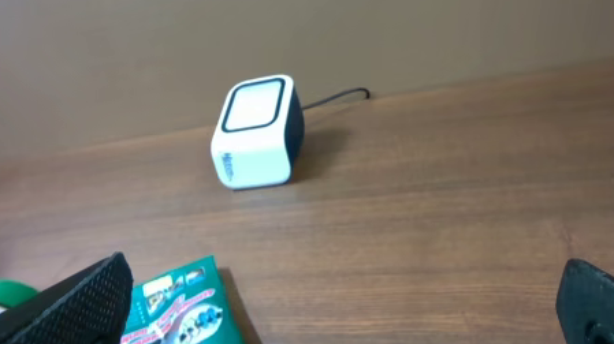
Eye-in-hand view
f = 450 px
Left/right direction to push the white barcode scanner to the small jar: left.
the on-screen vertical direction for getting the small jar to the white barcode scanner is up
